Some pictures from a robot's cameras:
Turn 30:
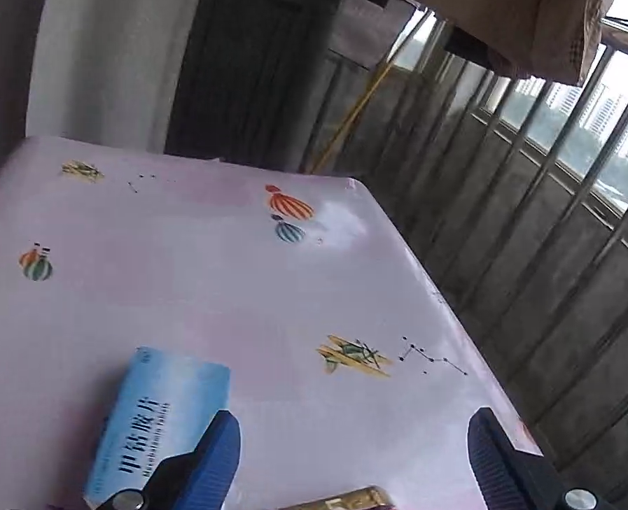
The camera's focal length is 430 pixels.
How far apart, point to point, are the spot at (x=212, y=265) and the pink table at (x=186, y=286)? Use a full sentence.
The segment joining the spot at (x=212, y=265) and the pink table at (x=186, y=286) has a length of 4.7 centimeters.

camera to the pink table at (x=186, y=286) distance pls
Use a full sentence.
The pink table at (x=186, y=286) has a depth from the camera of 40.6 centimeters.

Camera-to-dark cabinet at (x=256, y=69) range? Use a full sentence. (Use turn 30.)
The distance from the camera to the dark cabinet at (x=256, y=69) is 97.6 centimeters.

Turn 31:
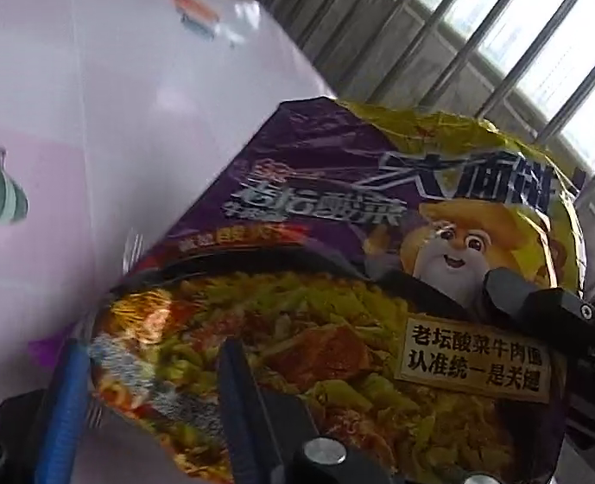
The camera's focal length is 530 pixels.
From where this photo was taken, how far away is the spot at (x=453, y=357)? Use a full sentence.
The spot at (x=453, y=357) is at a depth of 16.7 centimeters.

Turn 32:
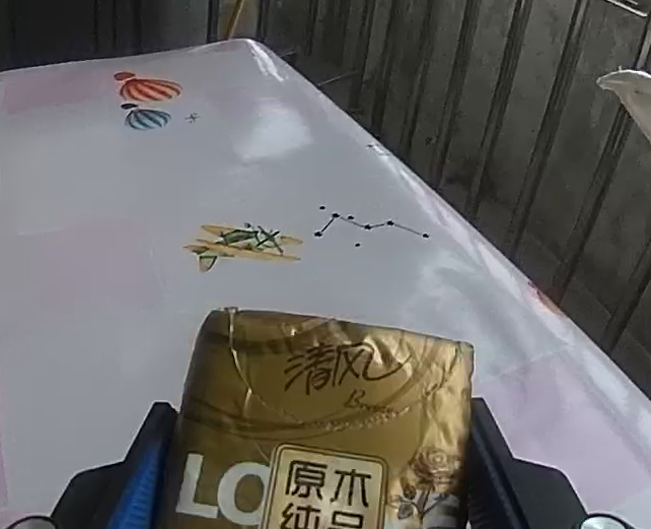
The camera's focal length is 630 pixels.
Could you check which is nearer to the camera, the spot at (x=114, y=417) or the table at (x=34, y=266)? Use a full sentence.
Of the spot at (x=114, y=417) and the table at (x=34, y=266), the one in front from the camera's view is the spot at (x=114, y=417).

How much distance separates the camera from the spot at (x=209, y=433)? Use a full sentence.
The camera's distance to the spot at (x=209, y=433) comes out to 10.1 centimeters.

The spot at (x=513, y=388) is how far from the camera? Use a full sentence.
Along the camera's viewing axis, the spot at (x=513, y=388) is 32.1 centimeters out.

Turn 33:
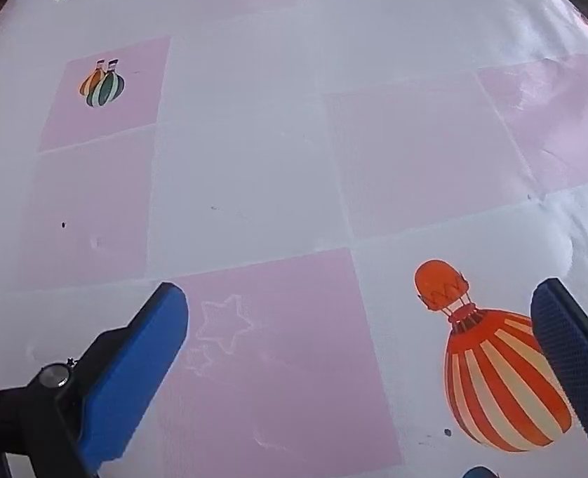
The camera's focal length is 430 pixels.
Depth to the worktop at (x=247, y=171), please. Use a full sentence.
The worktop at (x=247, y=171) lies at roughly 22.3 centimeters from the camera.

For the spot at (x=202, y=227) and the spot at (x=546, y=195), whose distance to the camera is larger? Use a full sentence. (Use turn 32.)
Between the spot at (x=546, y=195) and the spot at (x=202, y=227), the one that lies farther from the camera is the spot at (x=546, y=195).

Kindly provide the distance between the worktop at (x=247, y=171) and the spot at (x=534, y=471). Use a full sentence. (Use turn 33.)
In the real scene, the worktop at (x=247, y=171) and the spot at (x=534, y=471) are separated by 19.6 centimeters, point to point.

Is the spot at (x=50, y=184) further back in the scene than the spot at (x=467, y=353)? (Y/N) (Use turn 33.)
Y.

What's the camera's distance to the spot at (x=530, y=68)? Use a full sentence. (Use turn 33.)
The spot at (x=530, y=68) has a depth from the camera of 23.0 centimeters.

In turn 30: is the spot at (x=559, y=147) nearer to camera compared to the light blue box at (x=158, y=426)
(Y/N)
N.

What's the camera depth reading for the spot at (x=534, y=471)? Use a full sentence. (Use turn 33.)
The spot at (x=534, y=471) appears at a camera distance of 13.5 centimeters.

